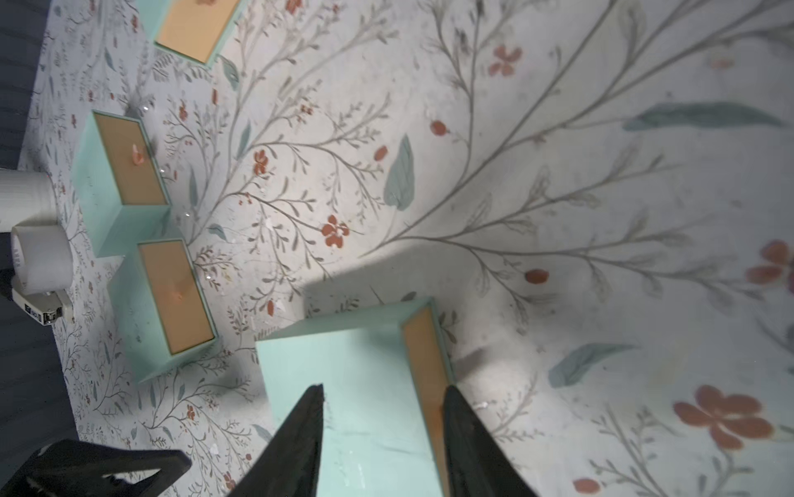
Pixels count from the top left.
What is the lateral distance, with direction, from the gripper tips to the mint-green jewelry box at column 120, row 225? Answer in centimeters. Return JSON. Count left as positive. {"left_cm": 23.6}
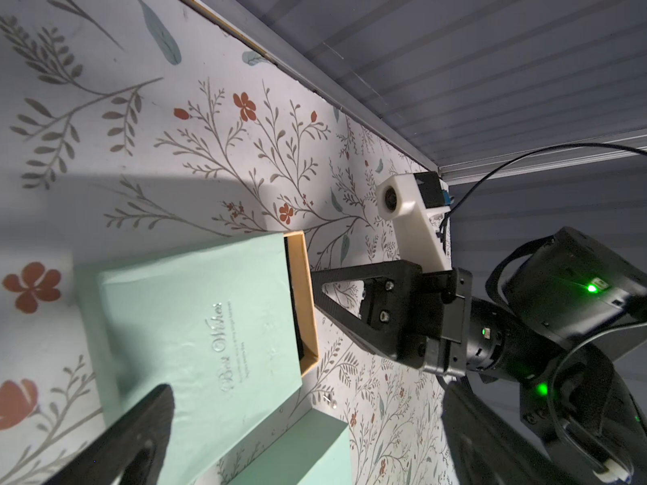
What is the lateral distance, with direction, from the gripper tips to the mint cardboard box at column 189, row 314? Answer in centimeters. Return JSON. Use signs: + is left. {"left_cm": 5.0}
